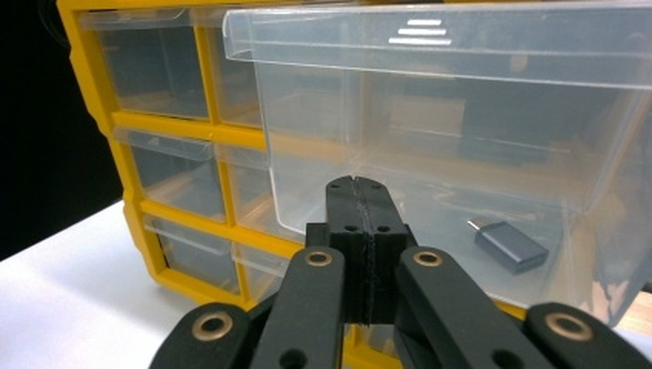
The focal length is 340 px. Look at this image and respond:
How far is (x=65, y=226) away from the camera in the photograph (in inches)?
51.27

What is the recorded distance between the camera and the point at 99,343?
13.15 inches

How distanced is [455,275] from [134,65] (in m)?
0.30

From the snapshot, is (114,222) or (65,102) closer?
(114,222)

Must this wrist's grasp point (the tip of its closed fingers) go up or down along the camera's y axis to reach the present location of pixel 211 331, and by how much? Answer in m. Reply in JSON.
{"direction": "down", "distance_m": 0.019}

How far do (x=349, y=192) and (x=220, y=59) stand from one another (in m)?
0.16

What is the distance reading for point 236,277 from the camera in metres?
0.34

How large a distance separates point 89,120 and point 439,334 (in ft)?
5.17

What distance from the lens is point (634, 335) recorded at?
0.33 m

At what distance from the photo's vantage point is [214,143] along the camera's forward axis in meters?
0.26

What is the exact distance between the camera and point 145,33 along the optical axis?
0.832 ft

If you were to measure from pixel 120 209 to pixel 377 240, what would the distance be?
0.60 meters

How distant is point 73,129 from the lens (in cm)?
124.7

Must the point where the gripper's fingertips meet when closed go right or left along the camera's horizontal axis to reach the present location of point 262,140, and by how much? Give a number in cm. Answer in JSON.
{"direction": "left", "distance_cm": 5.4}

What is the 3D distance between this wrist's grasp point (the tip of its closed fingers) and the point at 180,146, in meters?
0.21

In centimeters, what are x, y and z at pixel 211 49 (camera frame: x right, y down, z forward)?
(-7.9, -9.3, 23.0)

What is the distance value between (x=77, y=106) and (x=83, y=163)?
0.22 meters

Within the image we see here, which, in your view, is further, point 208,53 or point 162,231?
point 162,231

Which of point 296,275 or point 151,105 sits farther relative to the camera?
point 151,105

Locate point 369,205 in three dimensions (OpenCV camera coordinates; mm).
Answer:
(14, 7, 108)

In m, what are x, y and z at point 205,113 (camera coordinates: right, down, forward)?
(-0.094, -0.056, 0.261)

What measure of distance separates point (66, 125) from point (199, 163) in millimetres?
1282

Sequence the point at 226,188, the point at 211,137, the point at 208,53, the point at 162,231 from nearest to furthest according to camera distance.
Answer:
the point at 208,53 → the point at 211,137 → the point at 226,188 → the point at 162,231

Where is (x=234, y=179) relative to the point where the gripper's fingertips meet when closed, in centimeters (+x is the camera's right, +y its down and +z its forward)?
(-8.4, -1.1, 16.5)

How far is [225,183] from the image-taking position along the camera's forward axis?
28.0 centimetres

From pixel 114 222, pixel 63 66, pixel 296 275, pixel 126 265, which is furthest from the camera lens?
pixel 63 66

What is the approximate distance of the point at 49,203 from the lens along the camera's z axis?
1234mm
